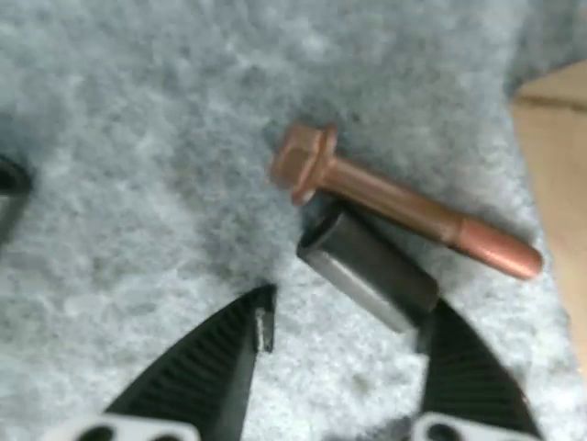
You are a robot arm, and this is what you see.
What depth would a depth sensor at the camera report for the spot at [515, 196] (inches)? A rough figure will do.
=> 4 in
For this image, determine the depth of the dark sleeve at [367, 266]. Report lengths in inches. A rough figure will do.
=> 4 in
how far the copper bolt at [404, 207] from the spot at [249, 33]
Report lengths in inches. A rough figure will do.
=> 2 in
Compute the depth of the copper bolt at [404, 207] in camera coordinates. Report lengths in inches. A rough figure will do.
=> 4 in
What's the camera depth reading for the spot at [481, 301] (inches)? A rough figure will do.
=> 4 in
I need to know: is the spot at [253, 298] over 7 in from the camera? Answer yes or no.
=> No
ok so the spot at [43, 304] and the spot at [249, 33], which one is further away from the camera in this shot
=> The spot at [43, 304]
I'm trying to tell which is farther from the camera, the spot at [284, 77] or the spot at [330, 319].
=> The spot at [330, 319]
